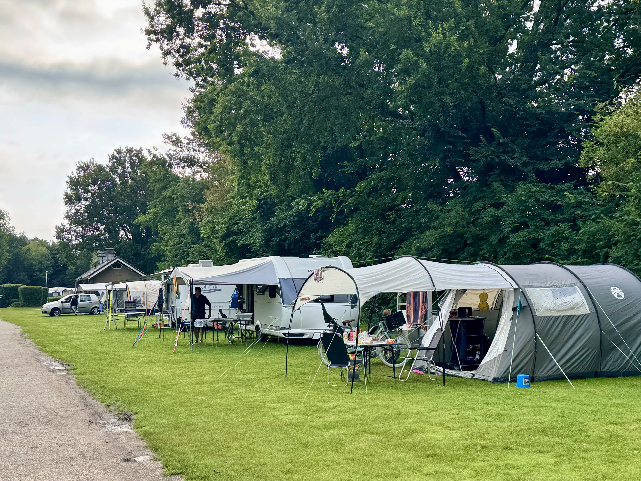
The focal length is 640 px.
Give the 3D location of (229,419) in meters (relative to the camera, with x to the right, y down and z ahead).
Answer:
(-1.17, 2.30, 8.28)

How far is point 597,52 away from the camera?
20.5 metres

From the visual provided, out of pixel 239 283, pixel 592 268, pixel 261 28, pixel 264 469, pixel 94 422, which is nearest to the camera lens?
pixel 264 469

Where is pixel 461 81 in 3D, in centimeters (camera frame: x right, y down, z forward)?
(446, -502, 2012)

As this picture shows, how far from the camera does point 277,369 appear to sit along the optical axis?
1317cm

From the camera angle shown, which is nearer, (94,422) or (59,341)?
(94,422)

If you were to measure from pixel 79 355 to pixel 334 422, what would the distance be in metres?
10.2

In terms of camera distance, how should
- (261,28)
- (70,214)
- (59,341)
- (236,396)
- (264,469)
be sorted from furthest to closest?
(70,214) → (261,28) → (59,341) → (236,396) → (264,469)

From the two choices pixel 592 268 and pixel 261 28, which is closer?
pixel 592 268

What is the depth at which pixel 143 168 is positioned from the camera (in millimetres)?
59495

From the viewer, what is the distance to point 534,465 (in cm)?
603

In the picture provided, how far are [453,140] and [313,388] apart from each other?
42.3ft

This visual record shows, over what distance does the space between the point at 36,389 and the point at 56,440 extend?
13.4ft

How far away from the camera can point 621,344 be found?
1164 centimetres

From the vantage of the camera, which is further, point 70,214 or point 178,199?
point 70,214

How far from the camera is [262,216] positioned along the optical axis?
109 ft

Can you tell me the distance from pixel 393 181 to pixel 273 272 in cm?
757

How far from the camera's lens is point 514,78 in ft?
67.3

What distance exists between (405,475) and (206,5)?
2290 centimetres

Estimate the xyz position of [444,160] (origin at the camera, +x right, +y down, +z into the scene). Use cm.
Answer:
(423, -272, 2167)

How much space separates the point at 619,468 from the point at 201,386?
703 centimetres

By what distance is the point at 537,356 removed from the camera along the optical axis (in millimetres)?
11136

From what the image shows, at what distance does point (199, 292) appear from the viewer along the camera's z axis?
18.1 metres
